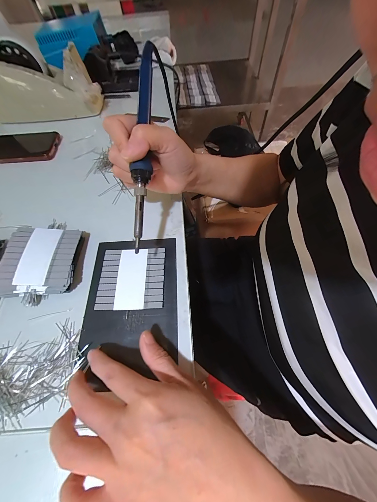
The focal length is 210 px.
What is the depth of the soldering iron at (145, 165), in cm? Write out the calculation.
Opposite edges: (142, 50), (141, 237)
True size across the view ≈ 18.8 cm
Size in pixels = √((142 − 141)² + (237 − 50)²) = 187 px
Depth = focal length × true size ÷ size in pixels = 210 × 18.8 ÷ 187 = 21.1 cm
